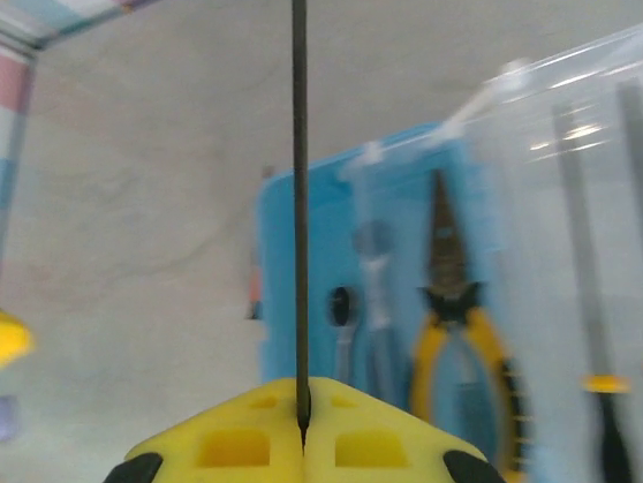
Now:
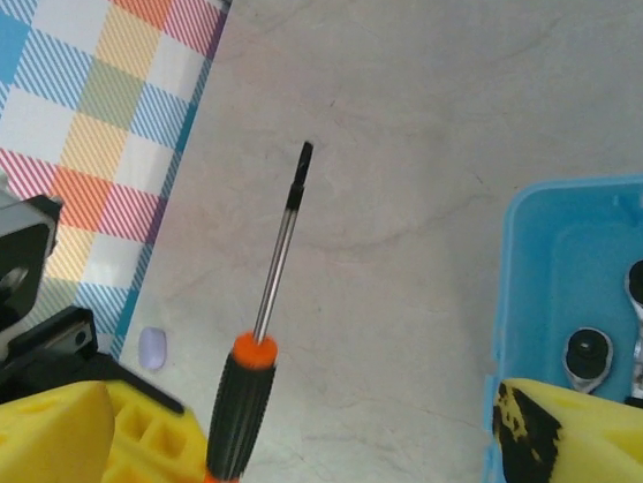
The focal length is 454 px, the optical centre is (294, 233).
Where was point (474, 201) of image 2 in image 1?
[254, 203]
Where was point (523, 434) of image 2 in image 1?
on the gripper
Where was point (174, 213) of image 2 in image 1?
[6, 273]
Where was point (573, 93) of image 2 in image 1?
[308, 103]
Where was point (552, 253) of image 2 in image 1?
[310, 232]
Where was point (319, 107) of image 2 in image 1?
[125, 145]
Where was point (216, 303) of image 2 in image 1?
[57, 353]
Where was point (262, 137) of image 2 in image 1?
[79, 182]
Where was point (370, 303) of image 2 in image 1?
[189, 313]
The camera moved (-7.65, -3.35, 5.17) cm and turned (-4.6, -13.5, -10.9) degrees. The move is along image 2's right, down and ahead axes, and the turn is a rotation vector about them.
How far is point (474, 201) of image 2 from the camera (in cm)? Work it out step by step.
Match in image 1: (254, 203)
Lens distortion: small
With the camera's turn undone = (254, 203) rotated by (4.6, 13.5, 10.9) degrees = (371, 169)
Disparity in x = 371 - 474 = -103 px
Pixels from centre = 371 - 294 = 77 px
Depth = (focal length * move right - pixels from centre * move ahead) / disparity = (454 * (-7.65) - 77 * 5.17) / (-103) = (-3473.1 - 398.09) / (-103) = -3871.19 / (-103) = 37.6 cm
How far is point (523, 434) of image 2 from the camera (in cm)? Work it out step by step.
Match in image 1: it moves with the camera, so can't triangulate
Depth by eye ~ 8.2 cm
